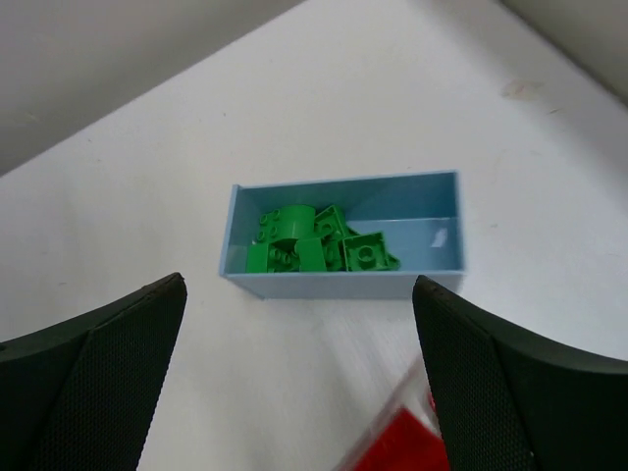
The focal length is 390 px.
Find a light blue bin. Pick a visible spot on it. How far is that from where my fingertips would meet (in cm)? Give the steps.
Where the fingertips would meet: pixel (297, 284), depth ≈ 14.9 cm
Light blue bin: pixel (413, 206), depth ≈ 30.9 cm
Ahead = object depth − fingertip depth = 30.9 − 14.9 = 16.0 cm
Right of the fingertips ≈ 8.6 cm
Down from the fingertips ≈ -4.4 cm
Distance = √(ahead² + right² + down²) = √(16.0² + 8.6² + (-4.4)²) = 18.7 cm
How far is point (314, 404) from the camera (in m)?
0.29
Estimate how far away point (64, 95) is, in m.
0.51
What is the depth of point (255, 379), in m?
0.31
